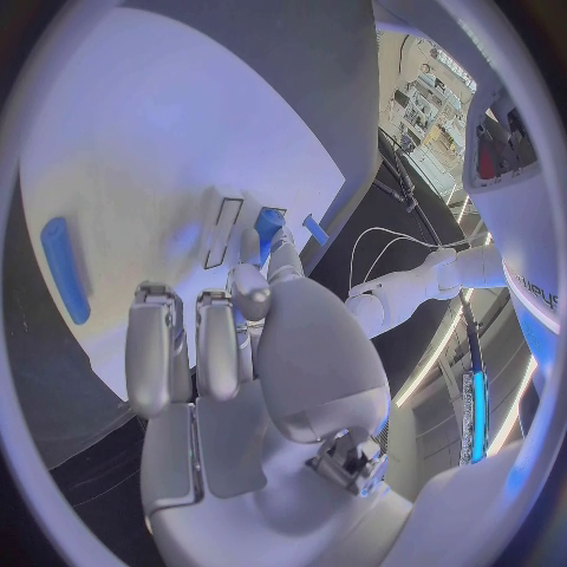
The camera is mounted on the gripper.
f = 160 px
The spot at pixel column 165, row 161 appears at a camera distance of 6.1 cm.
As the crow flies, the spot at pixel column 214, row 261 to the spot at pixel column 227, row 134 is 8.2 cm.
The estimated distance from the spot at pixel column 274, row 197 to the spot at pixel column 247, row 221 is 4.9 cm.
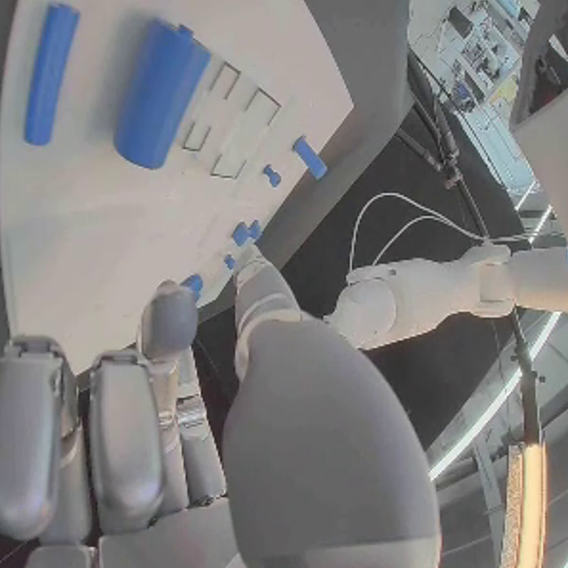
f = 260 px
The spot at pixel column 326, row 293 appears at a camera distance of 88.7 cm.
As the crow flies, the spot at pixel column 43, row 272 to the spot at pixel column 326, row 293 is 82.0 cm.
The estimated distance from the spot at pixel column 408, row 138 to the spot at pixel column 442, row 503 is 284.1 cm.
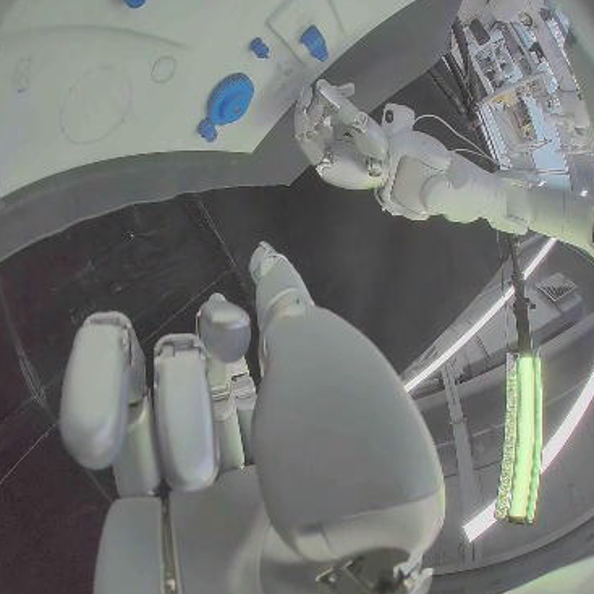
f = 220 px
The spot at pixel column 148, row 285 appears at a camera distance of 63.6 cm.
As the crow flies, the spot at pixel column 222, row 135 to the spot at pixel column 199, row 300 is 59.7 cm.
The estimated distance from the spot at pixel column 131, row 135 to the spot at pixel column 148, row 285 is 59.0 cm.
